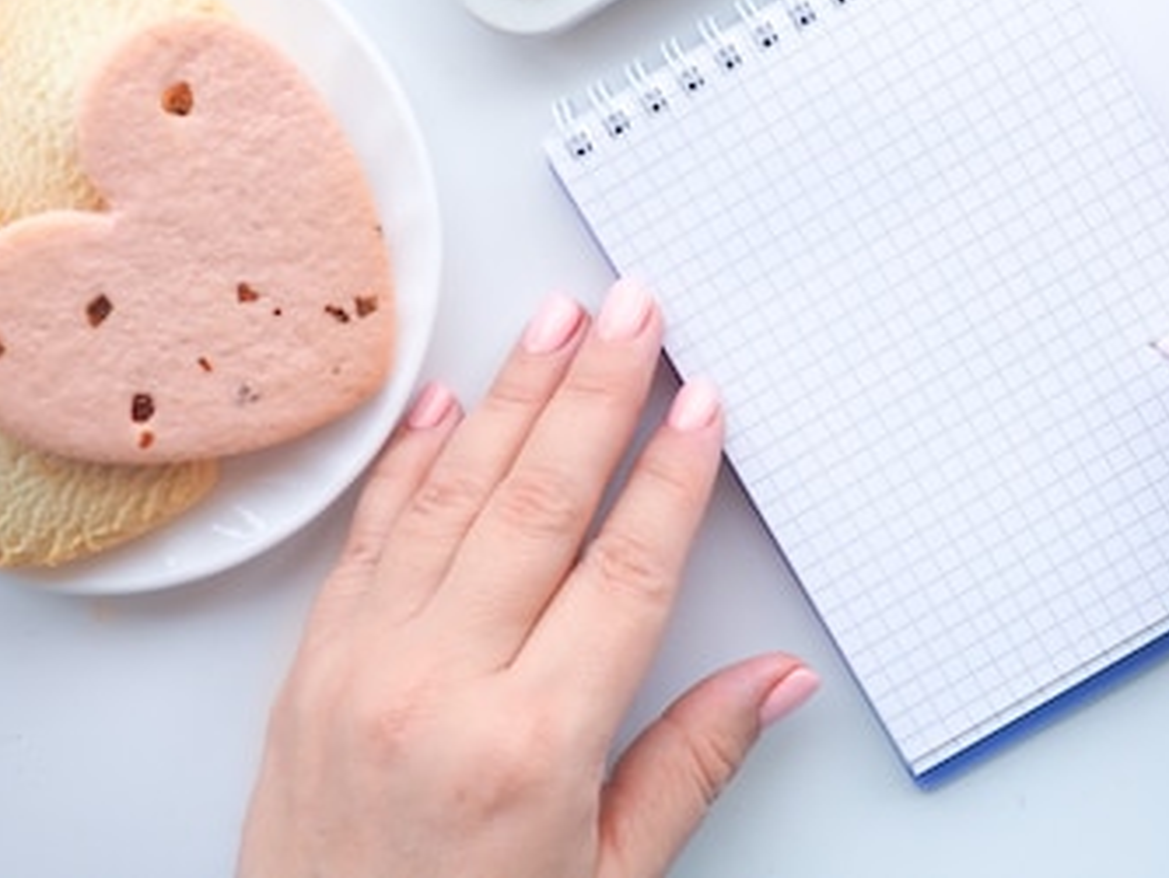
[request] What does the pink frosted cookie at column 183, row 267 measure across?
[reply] 0.081 m
